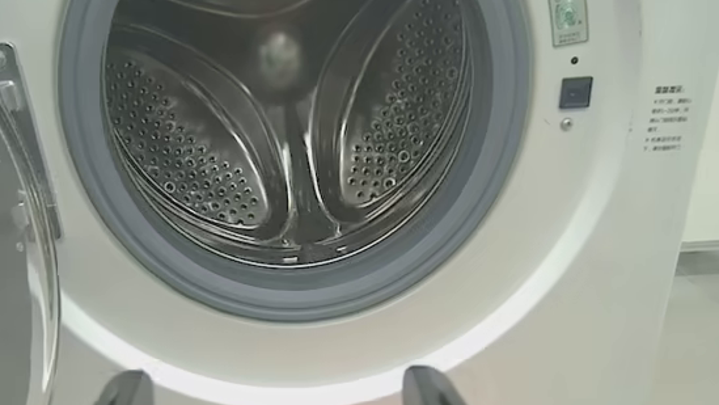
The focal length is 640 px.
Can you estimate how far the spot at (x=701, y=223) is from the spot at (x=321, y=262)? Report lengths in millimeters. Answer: Approx. 930 millimeters.
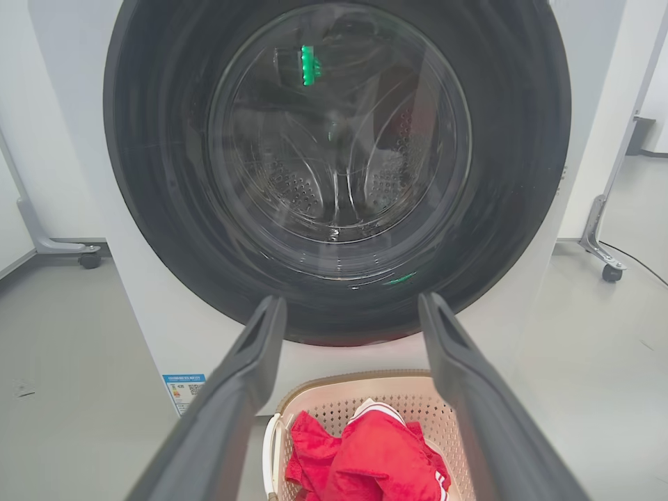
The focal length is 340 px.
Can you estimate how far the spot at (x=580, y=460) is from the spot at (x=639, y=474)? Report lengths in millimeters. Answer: Approx. 89 millimeters.
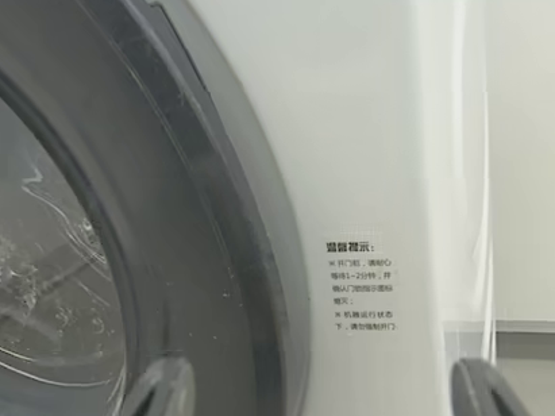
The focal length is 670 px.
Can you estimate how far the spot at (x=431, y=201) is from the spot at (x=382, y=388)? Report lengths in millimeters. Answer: Approx. 93 millimeters.
